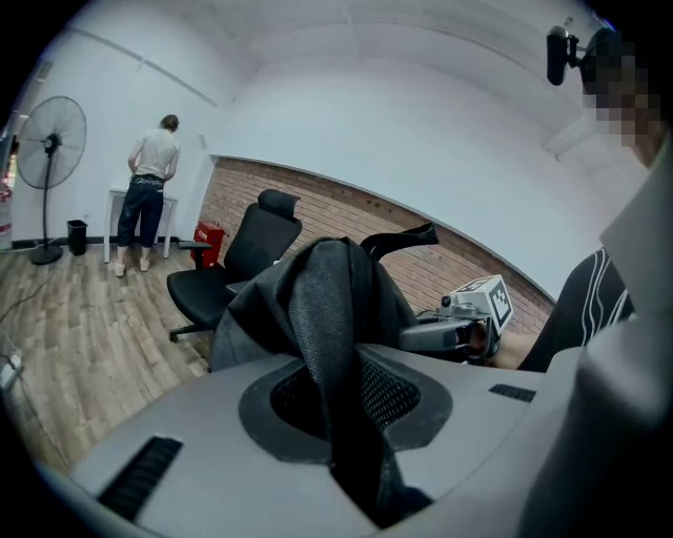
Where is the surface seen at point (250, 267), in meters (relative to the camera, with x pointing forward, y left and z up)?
(1.002, 0.588, 0.000)

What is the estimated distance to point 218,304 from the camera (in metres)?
0.733

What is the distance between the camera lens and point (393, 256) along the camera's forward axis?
1238mm

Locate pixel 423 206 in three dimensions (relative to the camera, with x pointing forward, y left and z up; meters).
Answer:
(1.020, -0.618, 0.439)

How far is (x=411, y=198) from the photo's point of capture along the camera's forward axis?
3.400 ft

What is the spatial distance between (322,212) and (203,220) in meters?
1.919

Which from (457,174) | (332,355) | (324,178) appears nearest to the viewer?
(332,355)

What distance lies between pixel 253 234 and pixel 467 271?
166.1cm

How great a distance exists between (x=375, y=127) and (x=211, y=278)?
168.8 centimetres

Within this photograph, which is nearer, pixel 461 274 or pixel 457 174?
pixel 457 174

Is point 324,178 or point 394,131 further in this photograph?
point 324,178

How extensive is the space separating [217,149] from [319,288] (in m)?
2.690

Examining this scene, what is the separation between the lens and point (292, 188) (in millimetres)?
1429

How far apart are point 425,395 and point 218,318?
891 mm

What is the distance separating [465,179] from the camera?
2.952ft

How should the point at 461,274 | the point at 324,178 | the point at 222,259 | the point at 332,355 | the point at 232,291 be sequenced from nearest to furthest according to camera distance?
1. the point at 332,355
2. the point at 232,291
3. the point at 461,274
4. the point at 324,178
5. the point at 222,259

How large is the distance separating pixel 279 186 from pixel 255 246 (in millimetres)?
818

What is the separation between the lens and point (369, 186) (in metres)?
1.113

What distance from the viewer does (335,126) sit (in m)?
1.120

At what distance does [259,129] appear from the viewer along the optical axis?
1330 mm

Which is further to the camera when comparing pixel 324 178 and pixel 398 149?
pixel 324 178

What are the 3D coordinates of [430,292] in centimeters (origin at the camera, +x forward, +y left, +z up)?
(117.7, -76.0, -20.6)

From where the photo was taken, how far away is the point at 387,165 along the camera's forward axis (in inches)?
41.59
